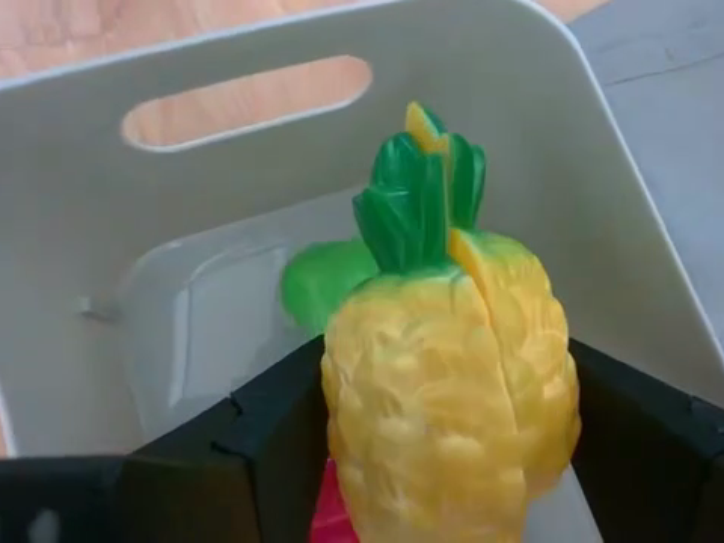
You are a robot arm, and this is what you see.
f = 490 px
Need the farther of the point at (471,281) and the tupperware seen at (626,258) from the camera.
The tupperware seen at (626,258)

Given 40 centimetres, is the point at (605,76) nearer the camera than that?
Yes

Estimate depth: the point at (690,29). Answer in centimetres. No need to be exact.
19 centimetres

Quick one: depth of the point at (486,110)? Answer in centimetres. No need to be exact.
13 centimetres

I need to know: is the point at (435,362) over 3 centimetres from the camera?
Yes

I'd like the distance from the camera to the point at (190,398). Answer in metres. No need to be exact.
0.16 metres

